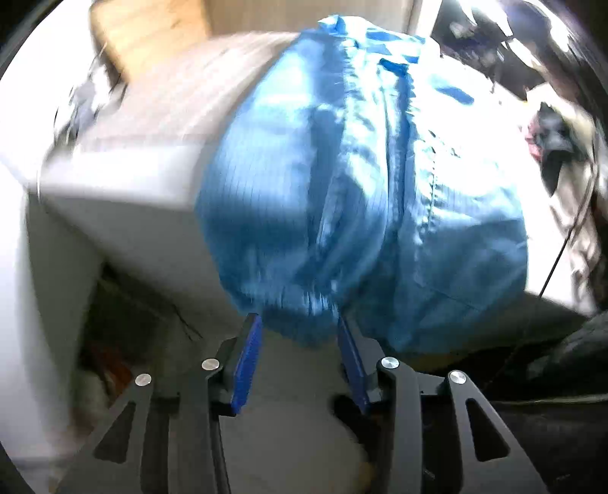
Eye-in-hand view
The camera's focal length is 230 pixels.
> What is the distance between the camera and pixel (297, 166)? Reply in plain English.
Roughly 5.8 inches from the viewpoint.
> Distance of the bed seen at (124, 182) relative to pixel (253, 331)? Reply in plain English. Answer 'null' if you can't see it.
Best guess: 8.5 inches.
